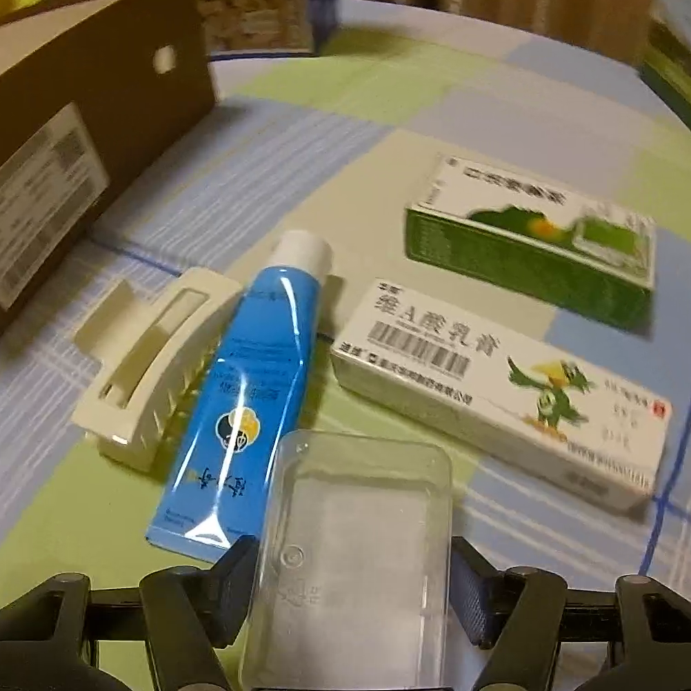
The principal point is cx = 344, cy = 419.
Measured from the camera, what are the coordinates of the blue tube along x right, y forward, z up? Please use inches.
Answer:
-1.5, 7.7, 0.6
